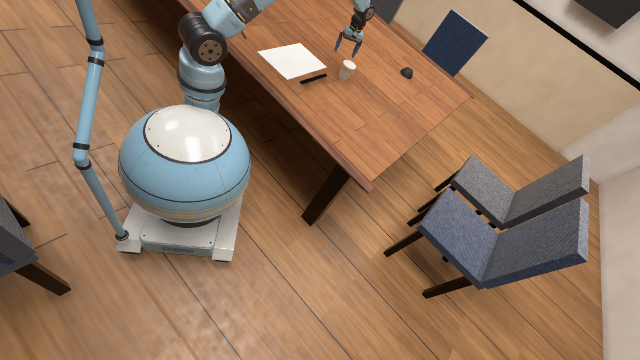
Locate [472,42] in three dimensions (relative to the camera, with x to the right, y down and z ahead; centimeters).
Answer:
(157.2, -141.7, 271.9)

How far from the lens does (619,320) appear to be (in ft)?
7.50

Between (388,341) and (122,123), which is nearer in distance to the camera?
(388,341)

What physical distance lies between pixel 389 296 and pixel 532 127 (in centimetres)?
420.0

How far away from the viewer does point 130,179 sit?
984 millimetres

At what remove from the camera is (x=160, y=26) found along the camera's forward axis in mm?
2428

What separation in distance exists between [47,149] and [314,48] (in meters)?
1.66

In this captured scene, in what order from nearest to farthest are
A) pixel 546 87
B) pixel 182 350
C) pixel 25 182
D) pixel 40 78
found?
1. pixel 182 350
2. pixel 25 182
3. pixel 40 78
4. pixel 546 87

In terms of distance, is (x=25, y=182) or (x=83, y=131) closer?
(x=83, y=131)

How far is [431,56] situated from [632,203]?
3.09 metres

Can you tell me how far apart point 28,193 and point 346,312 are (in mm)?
1829

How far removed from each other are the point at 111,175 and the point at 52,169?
0.883 ft

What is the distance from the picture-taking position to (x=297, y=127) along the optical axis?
2.35 meters

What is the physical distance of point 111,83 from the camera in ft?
6.22

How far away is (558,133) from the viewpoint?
4.08 metres

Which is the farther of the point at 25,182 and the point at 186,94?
the point at 25,182

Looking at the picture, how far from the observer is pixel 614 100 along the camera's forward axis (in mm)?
3549

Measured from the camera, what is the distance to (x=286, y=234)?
1743 millimetres

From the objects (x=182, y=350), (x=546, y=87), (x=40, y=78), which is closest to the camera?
(x=182, y=350)

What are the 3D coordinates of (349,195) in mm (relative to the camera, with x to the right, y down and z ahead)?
(238, 125, 2128)

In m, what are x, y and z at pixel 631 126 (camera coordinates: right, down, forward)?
(4.237, -0.728, 3.589)

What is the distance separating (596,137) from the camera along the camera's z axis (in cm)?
386.1

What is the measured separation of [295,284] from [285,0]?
1.95 meters
